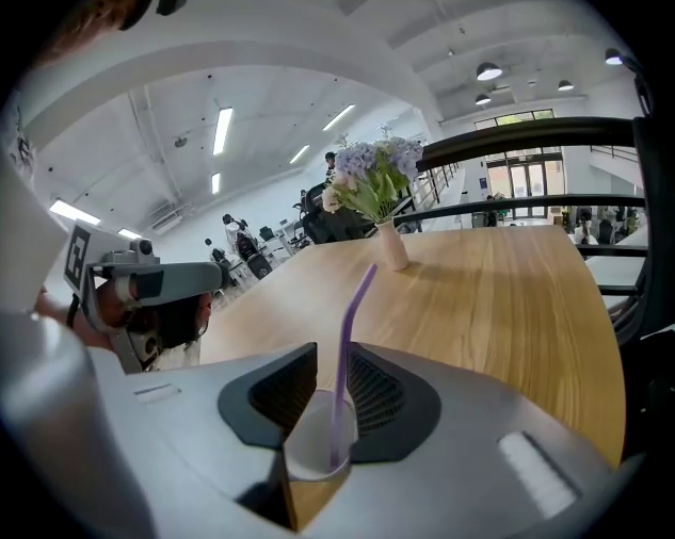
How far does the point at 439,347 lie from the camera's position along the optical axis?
19.5 cm

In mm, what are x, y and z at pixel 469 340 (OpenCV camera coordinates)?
(185, 100, 178)

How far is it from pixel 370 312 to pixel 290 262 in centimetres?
75.1

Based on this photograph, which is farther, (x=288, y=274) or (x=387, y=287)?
(x=288, y=274)

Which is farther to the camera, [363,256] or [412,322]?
[363,256]

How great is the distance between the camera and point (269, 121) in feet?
9.783

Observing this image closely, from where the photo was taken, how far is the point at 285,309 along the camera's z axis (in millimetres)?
498

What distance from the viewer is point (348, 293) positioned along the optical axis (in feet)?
1.385

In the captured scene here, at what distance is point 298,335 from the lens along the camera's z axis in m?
0.365

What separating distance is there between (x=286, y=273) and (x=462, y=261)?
75.6 centimetres

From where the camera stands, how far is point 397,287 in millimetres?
353

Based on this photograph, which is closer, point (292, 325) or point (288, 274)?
point (292, 325)

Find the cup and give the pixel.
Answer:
[315, 447]

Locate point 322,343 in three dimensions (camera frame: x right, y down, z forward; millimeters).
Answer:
(-30, 150, 309)

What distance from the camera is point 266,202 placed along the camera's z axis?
4990 millimetres

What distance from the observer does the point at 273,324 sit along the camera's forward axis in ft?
1.480

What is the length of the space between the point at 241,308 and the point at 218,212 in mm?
5415

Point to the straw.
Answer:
(349, 326)

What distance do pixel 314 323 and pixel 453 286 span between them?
316 mm
